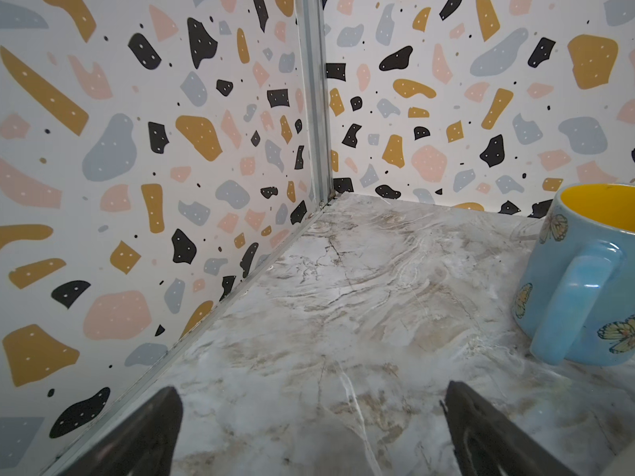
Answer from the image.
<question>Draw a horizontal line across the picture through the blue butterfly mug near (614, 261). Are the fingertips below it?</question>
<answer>yes</answer>
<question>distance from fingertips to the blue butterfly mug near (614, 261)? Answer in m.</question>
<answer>0.200 m</answer>
